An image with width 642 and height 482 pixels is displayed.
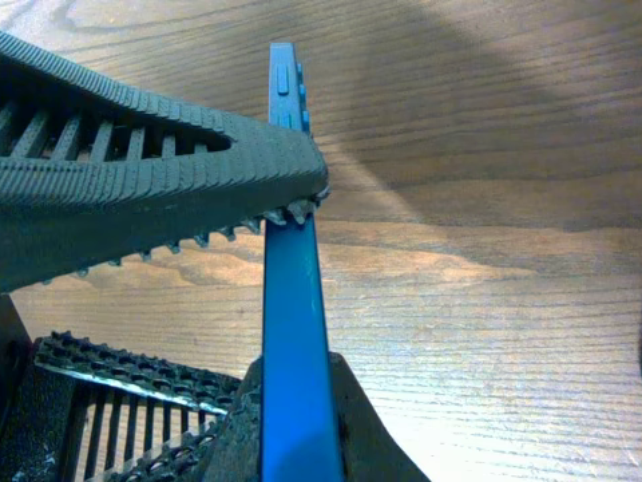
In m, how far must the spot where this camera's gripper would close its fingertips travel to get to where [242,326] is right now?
0.176

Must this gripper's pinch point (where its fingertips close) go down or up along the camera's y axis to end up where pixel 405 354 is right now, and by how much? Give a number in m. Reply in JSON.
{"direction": "down", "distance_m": 0.025}

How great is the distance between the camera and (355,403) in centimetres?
7.8

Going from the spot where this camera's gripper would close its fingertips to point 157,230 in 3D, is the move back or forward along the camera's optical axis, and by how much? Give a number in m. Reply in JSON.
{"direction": "back", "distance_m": 0.041}

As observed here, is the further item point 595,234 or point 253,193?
point 595,234

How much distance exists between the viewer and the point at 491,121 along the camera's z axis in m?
0.240

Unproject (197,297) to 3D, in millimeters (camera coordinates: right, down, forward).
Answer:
(-81, 37, 278)

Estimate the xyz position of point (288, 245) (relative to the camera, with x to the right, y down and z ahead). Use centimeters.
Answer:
(-0.7, 0.1, 9.3)

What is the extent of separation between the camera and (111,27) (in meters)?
0.351

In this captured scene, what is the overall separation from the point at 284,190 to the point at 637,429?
21.4cm

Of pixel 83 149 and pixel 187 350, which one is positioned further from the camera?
pixel 187 350

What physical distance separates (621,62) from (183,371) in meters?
0.248

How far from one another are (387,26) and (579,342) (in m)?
0.204

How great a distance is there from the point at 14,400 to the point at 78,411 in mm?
17

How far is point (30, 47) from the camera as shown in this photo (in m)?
0.066

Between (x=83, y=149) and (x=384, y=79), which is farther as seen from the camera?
(x=384, y=79)

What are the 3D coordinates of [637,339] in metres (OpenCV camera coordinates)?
(0.140, 0.044, 0.203)

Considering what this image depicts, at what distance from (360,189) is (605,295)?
0.130 meters

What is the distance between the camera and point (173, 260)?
289mm

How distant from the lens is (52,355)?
12.1 centimetres

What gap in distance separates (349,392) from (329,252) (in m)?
0.175

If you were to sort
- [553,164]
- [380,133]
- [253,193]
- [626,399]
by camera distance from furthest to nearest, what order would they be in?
[380,133] → [553,164] → [626,399] → [253,193]

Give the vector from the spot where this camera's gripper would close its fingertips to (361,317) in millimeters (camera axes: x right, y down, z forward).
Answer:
(30, 8, 148)

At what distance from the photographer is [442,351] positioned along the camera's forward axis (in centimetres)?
22.7

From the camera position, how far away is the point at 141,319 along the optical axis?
290 mm

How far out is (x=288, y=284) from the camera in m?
0.088

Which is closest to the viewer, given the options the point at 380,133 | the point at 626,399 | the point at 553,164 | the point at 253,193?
the point at 253,193
